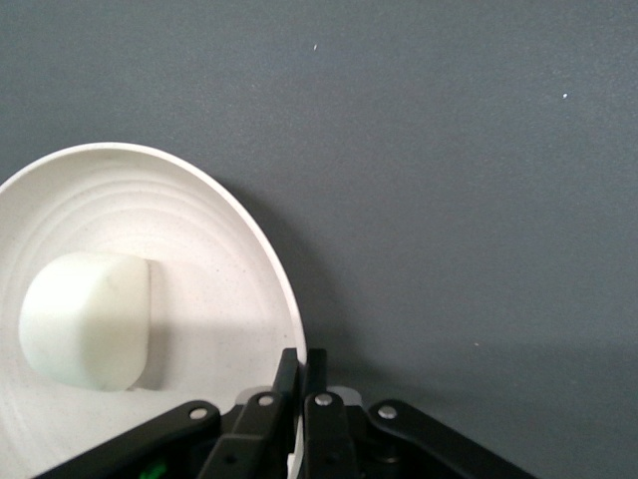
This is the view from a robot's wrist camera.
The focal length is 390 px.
i need the depth for the bun near [86, 320]
(in mm)
About 150 millimeters
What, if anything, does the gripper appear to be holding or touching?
The gripper appears to be holding the rim of the white plate.
What's the distance between the plate near [209, 248] and the bun near [86, 320] in mm?
About 56 millimeters
which one closer to camera, the spot at pixel [587, 110] or the spot at pixel [86, 90]?
The spot at pixel [587, 110]
Where along the depth axis is the plate near [209, 248], counting from the camera in mm?
About 174 millimeters
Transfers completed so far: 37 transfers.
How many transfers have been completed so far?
37 transfers
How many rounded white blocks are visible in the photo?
One
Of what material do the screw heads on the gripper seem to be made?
The screw heads seem to be made of metal.
